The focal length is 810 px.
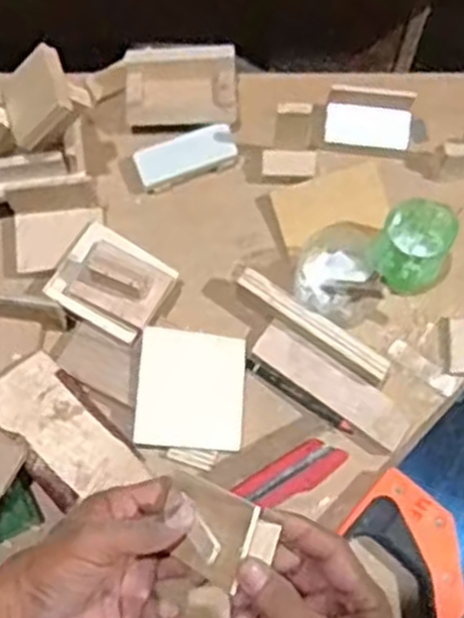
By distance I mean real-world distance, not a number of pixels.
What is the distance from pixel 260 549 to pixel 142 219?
0.371 metres

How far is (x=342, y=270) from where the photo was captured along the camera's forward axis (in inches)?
26.95

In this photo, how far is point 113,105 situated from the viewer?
0.764m

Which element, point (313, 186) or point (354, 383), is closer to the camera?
point (354, 383)

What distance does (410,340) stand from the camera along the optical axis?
687 mm

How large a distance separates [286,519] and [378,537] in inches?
7.71

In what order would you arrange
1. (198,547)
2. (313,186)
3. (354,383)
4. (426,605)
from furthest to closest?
1. (313,186)
2. (354,383)
3. (426,605)
4. (198,547)

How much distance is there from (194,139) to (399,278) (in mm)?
222

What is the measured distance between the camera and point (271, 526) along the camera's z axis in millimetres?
437

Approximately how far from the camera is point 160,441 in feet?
2.104

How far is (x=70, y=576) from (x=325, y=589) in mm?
147

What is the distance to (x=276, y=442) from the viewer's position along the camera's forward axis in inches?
25.67

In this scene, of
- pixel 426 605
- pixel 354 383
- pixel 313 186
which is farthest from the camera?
pixel 313 186

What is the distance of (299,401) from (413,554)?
0.150 m

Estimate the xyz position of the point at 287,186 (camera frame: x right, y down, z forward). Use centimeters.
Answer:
(4.8, -10.4, 72.9)

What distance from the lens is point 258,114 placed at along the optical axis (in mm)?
744

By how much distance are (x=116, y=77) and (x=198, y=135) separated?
0.100 m

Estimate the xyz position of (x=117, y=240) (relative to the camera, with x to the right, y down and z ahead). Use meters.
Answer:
(-0.096, -0.055, 0.686)

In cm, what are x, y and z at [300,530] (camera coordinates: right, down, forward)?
(3.8, 12.4, 44.0)

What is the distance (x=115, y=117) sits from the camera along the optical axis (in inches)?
29.96

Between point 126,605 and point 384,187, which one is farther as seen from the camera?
point 384,187

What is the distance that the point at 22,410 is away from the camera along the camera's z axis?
0.619 metres
